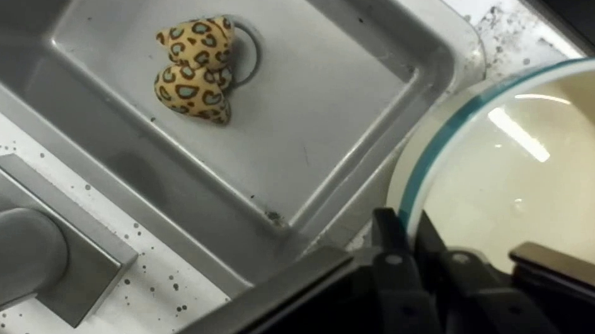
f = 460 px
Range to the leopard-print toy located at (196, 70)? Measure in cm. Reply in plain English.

The leopard-print toy located at (196, 70) sits 29.5 cm from the camera.

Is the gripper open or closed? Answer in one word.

Closed

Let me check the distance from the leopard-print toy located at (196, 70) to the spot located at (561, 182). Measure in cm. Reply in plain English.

Between the leopard-print toy located at (196, 70) and the spot located at (561, 182), the distance is 21.4 cm.

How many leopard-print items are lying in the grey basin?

There is one leopard-print item in the basin.

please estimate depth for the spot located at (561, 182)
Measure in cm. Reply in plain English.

Measured from the camera, the spot located at (561, 182) is 19.6 cm away.

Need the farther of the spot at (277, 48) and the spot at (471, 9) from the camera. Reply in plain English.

Comparing the spot at (277, 48) with the spot at (471, 9), the object at greater depth is the spot at (277, 48).

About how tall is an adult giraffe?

Around 4.5 to 5.5 metres

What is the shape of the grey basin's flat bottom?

Rectangular with rounded corners

